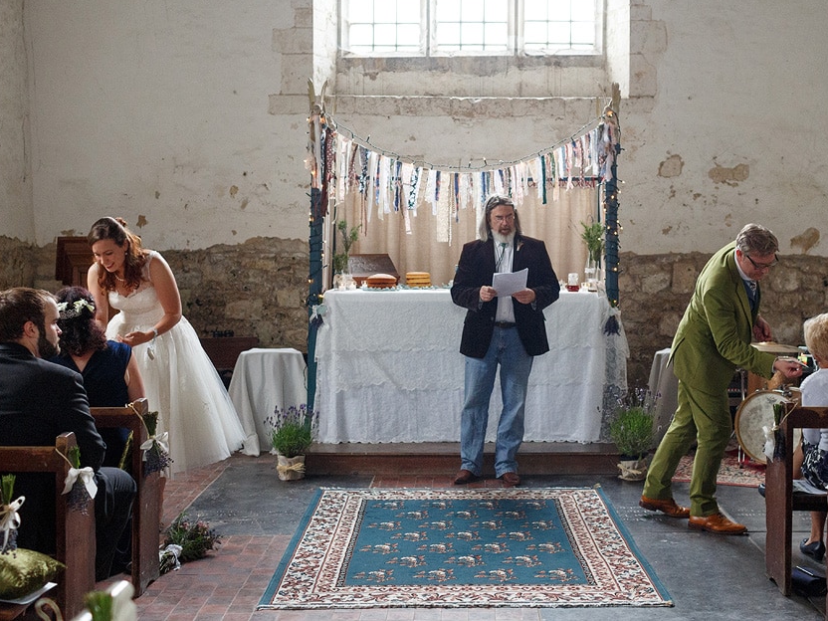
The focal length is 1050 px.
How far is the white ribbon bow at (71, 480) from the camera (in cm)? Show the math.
Opposite edges: (63, 489), (97, 489)
Real size ≈ 11.8 cm
Apparent size = 97 - 63 = 34 px
Distance = focal length * real size / apparent size = 1050 * 11.8 / 34 = 364.4 cm
